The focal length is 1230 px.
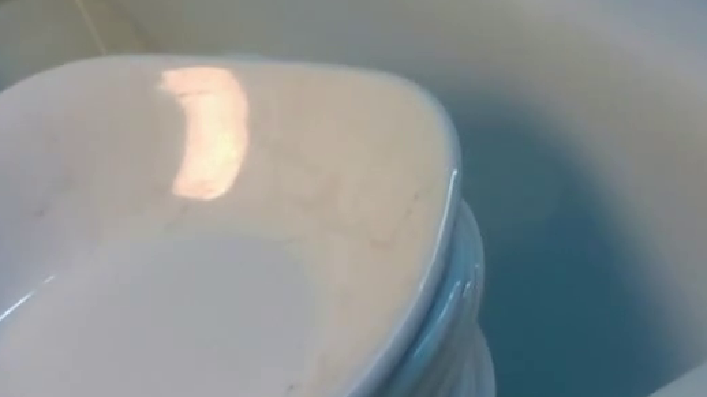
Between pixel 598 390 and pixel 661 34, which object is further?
pixel 598 390

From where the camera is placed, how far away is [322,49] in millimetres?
355

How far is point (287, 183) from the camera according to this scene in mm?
254

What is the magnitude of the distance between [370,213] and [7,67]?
350 mm

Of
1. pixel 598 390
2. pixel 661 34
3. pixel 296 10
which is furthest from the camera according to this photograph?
pixel 296 10

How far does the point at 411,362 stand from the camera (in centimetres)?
20.3

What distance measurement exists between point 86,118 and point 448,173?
0.088 m

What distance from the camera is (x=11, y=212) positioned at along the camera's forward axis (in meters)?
0.262

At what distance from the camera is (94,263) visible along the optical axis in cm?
25.8

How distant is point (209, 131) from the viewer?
0.263 m

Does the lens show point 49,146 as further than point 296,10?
No

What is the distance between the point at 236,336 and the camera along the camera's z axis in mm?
231

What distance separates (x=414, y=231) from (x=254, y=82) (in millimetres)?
57

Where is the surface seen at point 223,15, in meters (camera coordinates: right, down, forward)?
(-0.045, -0.063, 0.427)

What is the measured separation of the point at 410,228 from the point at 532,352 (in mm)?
93

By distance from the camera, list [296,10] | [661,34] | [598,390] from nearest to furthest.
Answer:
[661,34] → [598,390] → [296,10]

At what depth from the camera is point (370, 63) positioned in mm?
328

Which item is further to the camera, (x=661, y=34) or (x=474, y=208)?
(x=474, y=208)

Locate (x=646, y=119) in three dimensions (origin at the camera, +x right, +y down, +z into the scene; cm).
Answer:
(5.3, -1.4, 22.4)

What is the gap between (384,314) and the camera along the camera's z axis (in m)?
0.209

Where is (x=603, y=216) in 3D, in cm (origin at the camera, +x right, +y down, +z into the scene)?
(5.1, 0.4, 25.0)

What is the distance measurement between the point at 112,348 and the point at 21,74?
1.085 ft

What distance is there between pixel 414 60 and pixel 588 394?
9.1cm
